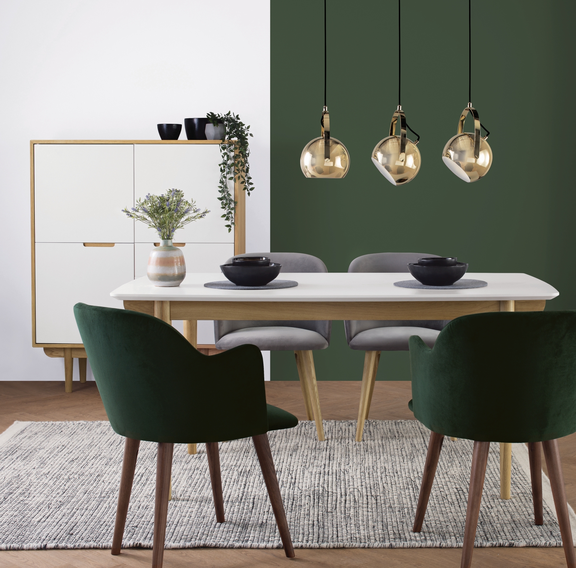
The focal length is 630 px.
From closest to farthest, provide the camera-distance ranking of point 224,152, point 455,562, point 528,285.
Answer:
point 455,562, point 528,285, point 224,152

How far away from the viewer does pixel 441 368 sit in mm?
1786

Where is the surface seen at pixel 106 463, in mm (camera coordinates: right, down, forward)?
(-789, 780, 2750)

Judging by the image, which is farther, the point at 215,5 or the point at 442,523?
the point at 215,5

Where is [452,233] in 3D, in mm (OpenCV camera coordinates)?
(1101, -338, 4223)

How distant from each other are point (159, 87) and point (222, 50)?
0.48 metres

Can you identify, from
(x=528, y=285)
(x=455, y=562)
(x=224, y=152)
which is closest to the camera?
(x=455, y=562)

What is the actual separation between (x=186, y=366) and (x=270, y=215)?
103 inches

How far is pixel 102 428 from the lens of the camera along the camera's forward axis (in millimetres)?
3254

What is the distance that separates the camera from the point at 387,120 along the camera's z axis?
13.7ft

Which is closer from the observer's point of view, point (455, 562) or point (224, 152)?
point (455, 562)

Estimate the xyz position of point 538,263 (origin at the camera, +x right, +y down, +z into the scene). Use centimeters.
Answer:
(167, -14, 421)

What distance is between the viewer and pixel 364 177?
4230 millimetres

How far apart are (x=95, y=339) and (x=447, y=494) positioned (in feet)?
4.76

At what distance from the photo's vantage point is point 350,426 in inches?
128

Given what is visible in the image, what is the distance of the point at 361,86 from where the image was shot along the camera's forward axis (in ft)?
13.7

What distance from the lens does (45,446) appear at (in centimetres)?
297

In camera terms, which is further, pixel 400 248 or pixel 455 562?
pixel 400 248

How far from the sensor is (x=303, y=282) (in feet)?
8.71

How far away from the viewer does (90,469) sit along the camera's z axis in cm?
267

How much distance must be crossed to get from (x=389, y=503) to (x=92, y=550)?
105 centimetres

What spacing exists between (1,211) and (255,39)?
203cm

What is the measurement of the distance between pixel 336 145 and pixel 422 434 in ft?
5.11
